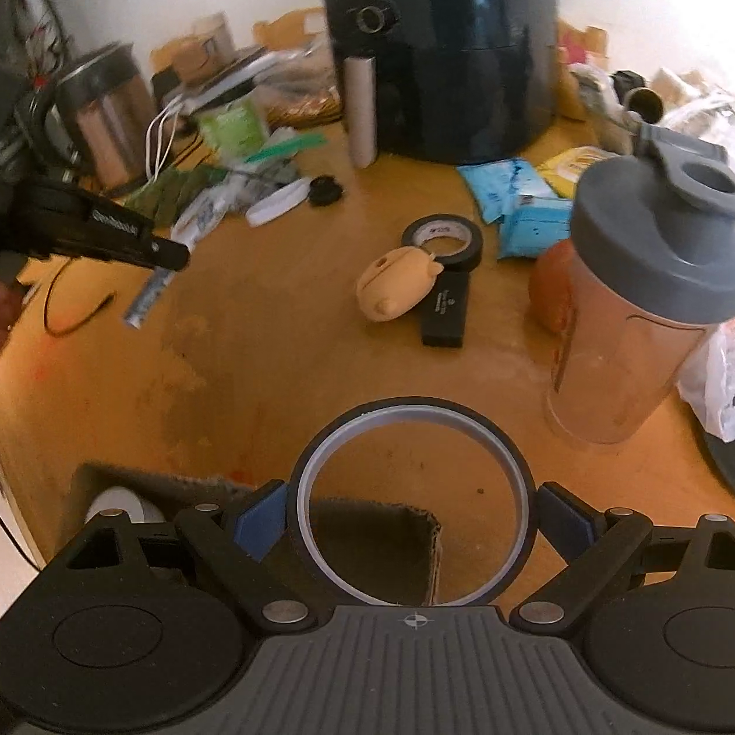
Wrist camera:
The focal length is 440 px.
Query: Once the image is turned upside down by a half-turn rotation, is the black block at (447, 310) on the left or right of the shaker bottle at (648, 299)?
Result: Right
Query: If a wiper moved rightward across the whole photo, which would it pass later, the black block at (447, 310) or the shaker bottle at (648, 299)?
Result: The shaker bottle
